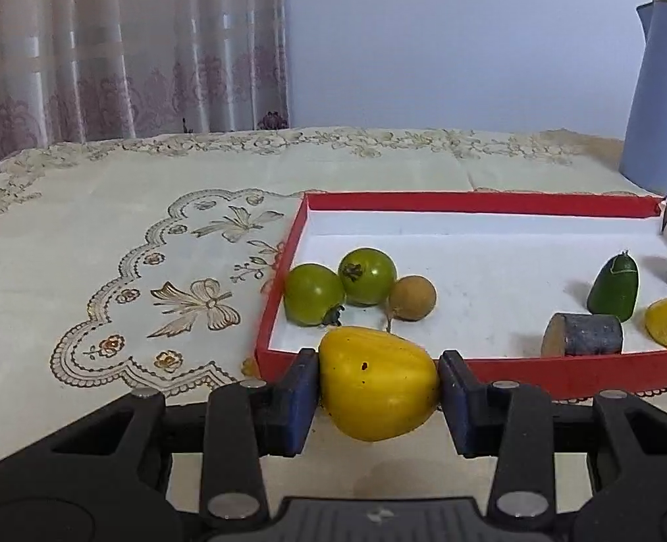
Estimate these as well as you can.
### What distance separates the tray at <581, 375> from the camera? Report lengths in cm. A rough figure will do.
21 centimetres

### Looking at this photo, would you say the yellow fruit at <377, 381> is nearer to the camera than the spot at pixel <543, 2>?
Yes

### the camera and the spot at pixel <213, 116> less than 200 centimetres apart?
Yes

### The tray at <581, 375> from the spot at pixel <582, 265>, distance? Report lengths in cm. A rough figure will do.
15 centimetres

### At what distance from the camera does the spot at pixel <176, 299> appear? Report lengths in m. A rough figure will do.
0.32 metres

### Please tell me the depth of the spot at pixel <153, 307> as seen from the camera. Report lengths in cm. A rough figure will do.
31 centimetres

